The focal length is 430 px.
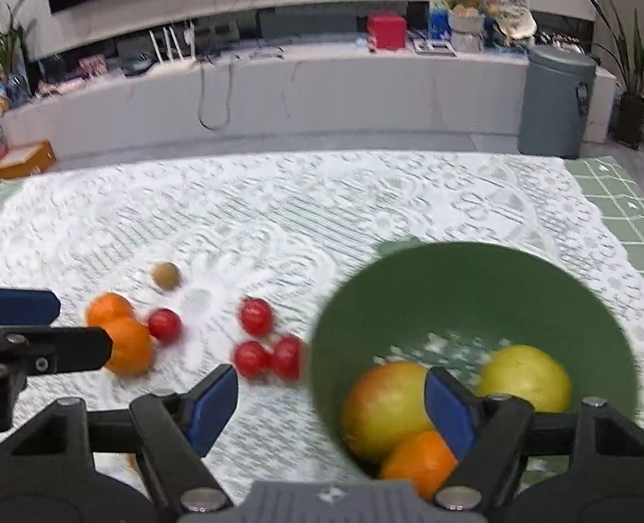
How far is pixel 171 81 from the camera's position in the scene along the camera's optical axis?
5.050 ft

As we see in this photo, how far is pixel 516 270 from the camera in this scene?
28.6 centimetres

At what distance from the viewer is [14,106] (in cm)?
166.2

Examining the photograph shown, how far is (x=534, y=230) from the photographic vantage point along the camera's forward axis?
1.423ft

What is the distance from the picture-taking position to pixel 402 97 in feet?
4.99

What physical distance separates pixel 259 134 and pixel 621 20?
1678 millimetres

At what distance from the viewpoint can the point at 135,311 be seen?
1.260ft

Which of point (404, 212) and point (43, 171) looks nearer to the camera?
point (404, 212)

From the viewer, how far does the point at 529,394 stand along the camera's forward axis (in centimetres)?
22.3

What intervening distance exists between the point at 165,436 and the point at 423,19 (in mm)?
1892

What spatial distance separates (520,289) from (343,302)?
129 millimetres

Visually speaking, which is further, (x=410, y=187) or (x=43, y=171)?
(x=43, y=171)

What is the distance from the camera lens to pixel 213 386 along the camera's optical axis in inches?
4.62

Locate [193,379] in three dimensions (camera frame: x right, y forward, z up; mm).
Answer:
(-101, 321, -92)

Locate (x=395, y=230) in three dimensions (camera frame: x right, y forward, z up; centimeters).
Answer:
(7.7, 45.0, 3.2)

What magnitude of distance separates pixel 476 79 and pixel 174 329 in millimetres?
1484

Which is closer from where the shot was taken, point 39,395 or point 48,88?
point 39,395

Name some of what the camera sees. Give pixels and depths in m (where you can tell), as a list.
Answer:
- green colander bowl (541, 280): 0.276 m
- red-yellow apple (385, 409): 0.231 m
- yellow-green pear (530, 376): 0.229 m
- lace tablecloth (280, 205)
- small brown kiwi (164, 277): 0.395 m
- orange (420, 460): 0.195 m
